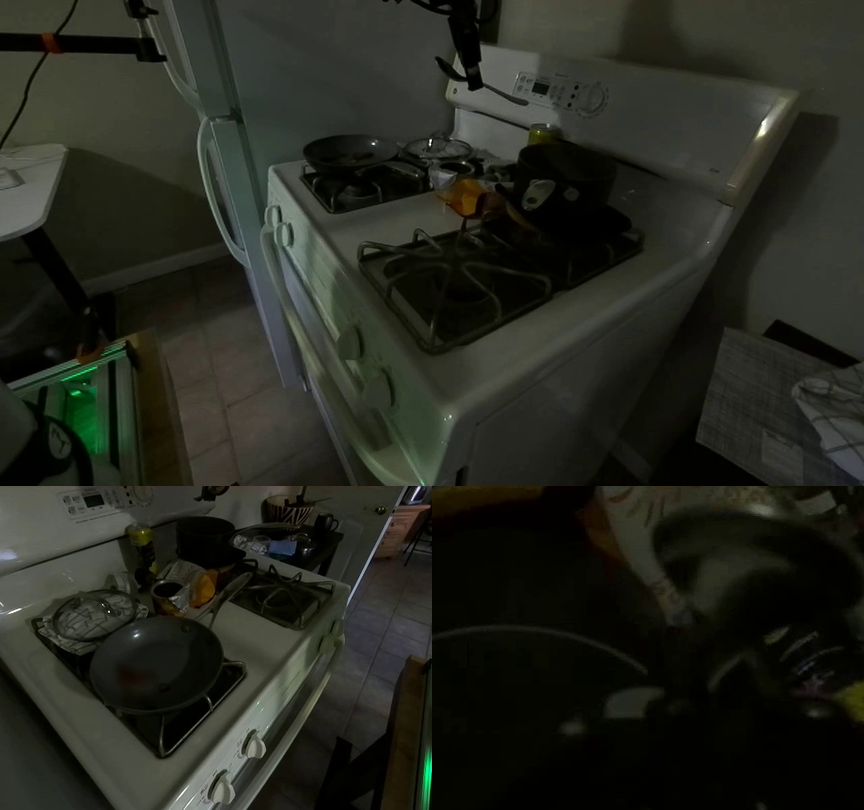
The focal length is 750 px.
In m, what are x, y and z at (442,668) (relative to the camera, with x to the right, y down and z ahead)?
(-0.086, 0.009, 0.309)

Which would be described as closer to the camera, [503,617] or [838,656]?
[503,617]

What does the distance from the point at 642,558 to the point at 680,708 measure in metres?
0.255

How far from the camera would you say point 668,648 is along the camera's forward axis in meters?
0.158

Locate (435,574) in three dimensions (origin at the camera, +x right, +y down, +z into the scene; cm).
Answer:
(-9.5, -3.3, 33.0)

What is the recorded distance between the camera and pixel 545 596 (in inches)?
12.83

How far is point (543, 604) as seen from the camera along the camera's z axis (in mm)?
322

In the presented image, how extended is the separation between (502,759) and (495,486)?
0.878 feet

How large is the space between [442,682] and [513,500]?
0.099m

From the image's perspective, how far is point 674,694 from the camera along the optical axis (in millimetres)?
135

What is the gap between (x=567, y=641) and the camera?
313 millimetres

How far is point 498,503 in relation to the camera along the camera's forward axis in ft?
1.171

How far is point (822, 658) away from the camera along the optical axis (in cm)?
42.1

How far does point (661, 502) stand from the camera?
0.363 meters

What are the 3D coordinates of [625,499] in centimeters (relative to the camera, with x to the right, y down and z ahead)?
(-1.1, -6.9, 34.8)

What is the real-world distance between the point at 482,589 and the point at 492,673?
3.8 centimetres

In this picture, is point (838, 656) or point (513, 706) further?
point (838, 656)

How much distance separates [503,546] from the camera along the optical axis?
1.134 ft

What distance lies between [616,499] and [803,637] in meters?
0.147

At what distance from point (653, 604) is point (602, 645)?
0.203 ft
